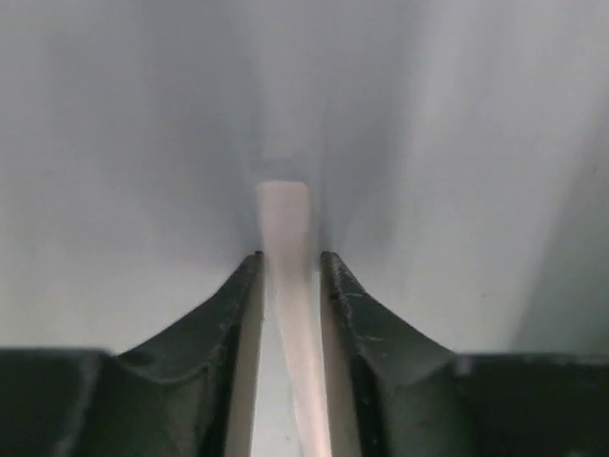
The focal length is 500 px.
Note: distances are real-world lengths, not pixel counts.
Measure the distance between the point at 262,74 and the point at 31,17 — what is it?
52 mm

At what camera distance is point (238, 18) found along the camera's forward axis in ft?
0.35

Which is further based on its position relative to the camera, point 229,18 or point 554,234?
point 554,234

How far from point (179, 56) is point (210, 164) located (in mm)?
27

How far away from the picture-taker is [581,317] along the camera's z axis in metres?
0.15

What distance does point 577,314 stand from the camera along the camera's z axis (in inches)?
6.10

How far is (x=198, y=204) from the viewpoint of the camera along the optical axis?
131 mm

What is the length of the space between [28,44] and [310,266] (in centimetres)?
9.0

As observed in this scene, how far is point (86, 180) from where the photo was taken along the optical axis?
12.5cm

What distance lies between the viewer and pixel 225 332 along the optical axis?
0.09m

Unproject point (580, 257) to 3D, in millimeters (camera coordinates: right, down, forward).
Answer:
(80, 8, 145)

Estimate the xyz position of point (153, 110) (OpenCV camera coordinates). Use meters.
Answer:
(-0.036, -0.029, 0.117)

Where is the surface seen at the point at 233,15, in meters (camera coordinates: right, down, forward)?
(-0.016, -0.048, 0.108)

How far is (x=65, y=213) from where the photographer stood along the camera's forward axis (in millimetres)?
129

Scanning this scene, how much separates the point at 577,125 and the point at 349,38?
63 mm

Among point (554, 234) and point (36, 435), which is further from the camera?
point (554, 234)

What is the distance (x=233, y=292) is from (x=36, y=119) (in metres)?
0.06

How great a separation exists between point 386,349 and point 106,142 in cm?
8.4

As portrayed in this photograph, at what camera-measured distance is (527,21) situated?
11.2 cm

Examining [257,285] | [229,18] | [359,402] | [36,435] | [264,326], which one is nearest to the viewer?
[36,435]

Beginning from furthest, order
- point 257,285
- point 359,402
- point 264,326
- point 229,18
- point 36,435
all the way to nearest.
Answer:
point 264,326 > point 257,285 > point 229,18 > point 359,402 > point 36,435

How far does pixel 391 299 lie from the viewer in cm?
14.9

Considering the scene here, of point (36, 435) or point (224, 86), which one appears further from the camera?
point (224, 86)
